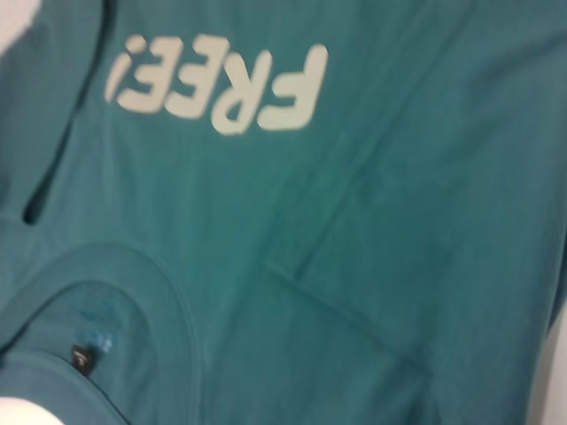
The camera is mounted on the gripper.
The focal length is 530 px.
Input: Find the distance between the spot at <516, 86> and the camera.
a: 22.2 cm b: 31.6 cm
Output: a
Input: Who is nearer to the camera, the spot at <35, 377> or the spot at <485, 391>?
a: the spot at <35, 377> b: the spot at <485, 391>
Output: b
Input: In terms of distance to the camera, which is greater: the spot at <528, 49> or the spot at <265, 37>?
a: the spot at <265, 37> b: the spot at <528, 49>
Output: a
